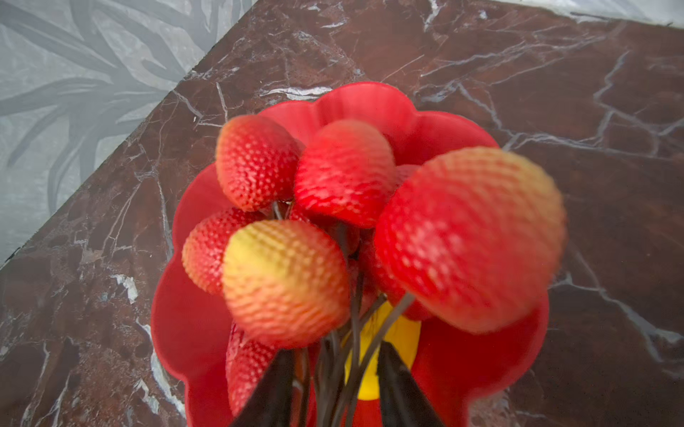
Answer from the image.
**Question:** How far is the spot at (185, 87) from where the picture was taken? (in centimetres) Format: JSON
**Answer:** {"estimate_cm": 37.3}

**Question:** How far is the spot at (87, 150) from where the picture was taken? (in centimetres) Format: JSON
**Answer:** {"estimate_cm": 41.4}

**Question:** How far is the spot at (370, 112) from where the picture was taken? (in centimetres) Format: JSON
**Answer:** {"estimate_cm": 19.7}

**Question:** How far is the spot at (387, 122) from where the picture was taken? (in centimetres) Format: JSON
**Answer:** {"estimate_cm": 19.1}

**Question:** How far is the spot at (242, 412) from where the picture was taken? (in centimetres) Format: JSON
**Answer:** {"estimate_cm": 6.3}

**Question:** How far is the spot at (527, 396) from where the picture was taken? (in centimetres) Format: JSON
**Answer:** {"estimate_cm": 14.1}

